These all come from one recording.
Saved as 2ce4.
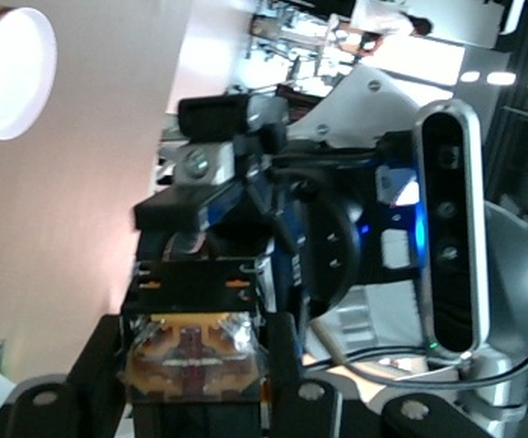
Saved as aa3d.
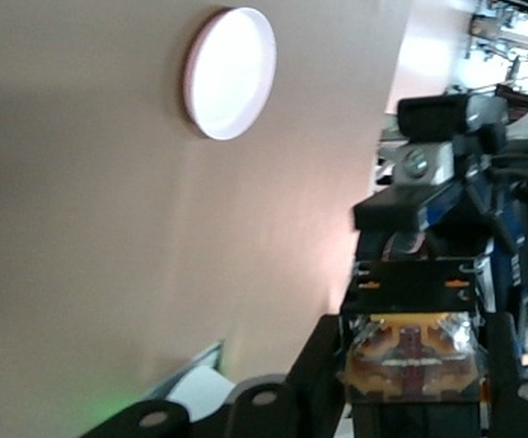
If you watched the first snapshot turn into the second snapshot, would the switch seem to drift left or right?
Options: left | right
right
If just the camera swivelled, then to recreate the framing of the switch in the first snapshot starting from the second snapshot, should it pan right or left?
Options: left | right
right
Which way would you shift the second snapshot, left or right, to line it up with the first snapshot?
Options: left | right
left
